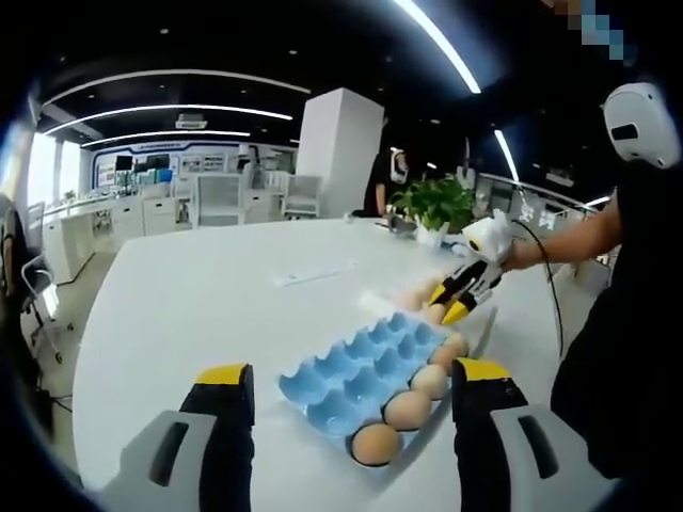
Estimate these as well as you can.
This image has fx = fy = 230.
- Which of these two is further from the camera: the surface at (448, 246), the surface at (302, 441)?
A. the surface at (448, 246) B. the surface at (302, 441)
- A.
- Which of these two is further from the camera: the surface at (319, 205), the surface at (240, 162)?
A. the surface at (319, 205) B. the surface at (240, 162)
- B.
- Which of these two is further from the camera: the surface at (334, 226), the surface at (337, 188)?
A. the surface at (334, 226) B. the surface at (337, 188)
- B.
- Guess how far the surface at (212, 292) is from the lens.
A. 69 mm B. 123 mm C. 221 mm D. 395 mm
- D.
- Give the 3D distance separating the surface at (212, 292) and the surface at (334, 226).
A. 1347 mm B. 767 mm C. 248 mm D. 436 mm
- B.
